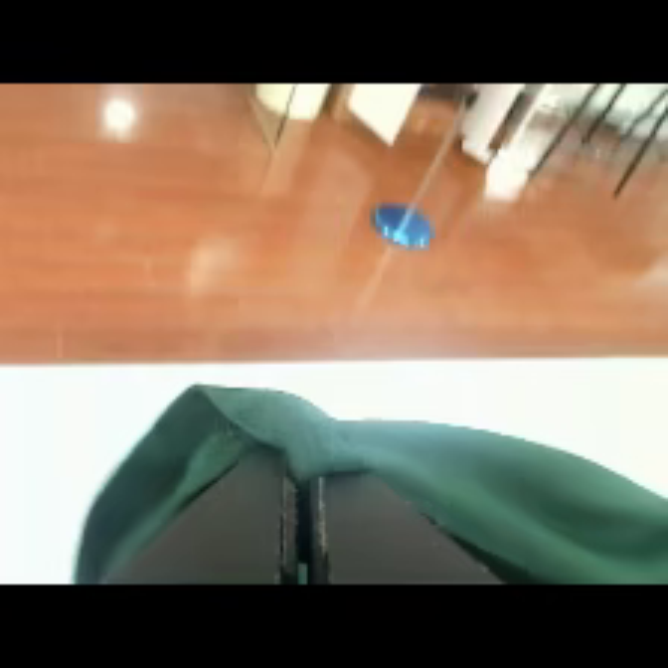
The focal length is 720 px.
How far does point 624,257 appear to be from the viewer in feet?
9.887

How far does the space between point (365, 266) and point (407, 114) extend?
106.8 cm

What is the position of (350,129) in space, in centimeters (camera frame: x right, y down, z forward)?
(16.2, -89.9, 298.1)

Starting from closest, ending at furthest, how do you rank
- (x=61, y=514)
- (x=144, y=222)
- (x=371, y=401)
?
(x=61, y=514), (x=371, y=401), (x=144, y=222)

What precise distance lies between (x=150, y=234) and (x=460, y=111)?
5.369ft

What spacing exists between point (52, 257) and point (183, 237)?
0.404 meters

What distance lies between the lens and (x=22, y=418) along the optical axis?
2.505ft

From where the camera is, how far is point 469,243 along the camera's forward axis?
105.75 inches

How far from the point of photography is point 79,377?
0.823 m

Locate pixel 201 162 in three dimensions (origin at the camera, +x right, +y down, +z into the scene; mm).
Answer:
(-384, -639, 2497)

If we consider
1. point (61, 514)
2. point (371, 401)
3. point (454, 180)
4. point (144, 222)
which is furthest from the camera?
point (454, 180)

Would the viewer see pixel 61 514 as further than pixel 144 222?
No

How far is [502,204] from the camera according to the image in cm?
298.2

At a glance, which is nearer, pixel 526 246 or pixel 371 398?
pixel 371 398

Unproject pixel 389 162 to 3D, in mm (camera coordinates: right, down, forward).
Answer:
(314, -740, 2894)

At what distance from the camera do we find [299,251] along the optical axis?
2.311 metres

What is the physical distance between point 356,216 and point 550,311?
0.768 meters

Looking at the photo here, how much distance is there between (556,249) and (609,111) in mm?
1260

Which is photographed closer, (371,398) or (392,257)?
(371,398)

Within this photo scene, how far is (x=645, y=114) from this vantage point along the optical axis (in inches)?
146.03

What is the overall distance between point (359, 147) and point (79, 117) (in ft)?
3.572

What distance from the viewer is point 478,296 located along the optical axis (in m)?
2.465

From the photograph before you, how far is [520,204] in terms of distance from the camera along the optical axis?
9.947 feet
